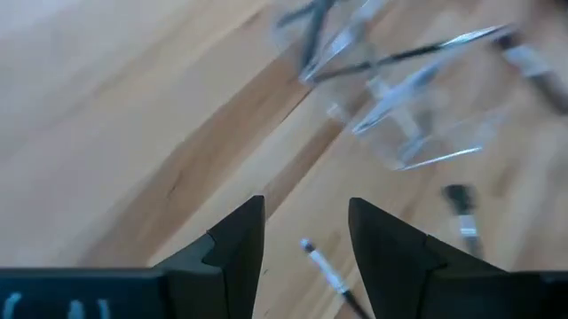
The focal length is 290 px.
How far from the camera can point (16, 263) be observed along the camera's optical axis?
0.559 feet

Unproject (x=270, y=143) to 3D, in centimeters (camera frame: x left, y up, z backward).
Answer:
(1.3, 1.5, -23.7)

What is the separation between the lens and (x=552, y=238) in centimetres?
31.6

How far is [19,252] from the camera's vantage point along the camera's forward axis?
172 mm

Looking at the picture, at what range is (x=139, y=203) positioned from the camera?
198mm

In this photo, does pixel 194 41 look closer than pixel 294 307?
No

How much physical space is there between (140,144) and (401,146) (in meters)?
0.23

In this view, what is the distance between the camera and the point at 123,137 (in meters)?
0.20

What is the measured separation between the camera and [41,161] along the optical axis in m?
0.18

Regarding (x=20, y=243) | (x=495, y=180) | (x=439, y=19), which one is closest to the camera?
(x=20, y=243)

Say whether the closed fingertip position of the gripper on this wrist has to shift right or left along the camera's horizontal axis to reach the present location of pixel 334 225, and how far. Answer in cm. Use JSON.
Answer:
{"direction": "right", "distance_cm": 3.0}

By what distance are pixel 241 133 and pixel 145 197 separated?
0.279 feet

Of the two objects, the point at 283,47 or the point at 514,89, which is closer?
the point at 283,47

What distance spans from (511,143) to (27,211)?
0.45m

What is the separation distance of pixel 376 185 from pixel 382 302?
0.19 metres

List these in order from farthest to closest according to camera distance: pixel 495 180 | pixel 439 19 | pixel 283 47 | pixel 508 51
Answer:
pixel 508 51, pixel 439 19, pixel 495 180, pixel 283 47

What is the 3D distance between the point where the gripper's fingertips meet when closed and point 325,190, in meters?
0.14

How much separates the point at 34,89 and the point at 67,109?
24 mm

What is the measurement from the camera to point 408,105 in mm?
293

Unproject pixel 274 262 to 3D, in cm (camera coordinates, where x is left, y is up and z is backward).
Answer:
(0.9, -7.6, -21.7)

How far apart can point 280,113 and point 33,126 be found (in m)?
0.17

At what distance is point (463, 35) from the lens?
343 mm

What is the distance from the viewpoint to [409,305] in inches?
2.61

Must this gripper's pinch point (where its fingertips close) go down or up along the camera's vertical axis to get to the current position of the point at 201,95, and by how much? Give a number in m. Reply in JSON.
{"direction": "up", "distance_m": 0.073}

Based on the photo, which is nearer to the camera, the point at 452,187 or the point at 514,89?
the point at 452,187

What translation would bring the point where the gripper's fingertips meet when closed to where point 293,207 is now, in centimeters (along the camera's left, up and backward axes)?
(0.4, -1.7, -12.2)

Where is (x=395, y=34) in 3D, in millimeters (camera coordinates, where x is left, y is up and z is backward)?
(-118, 139, -308)
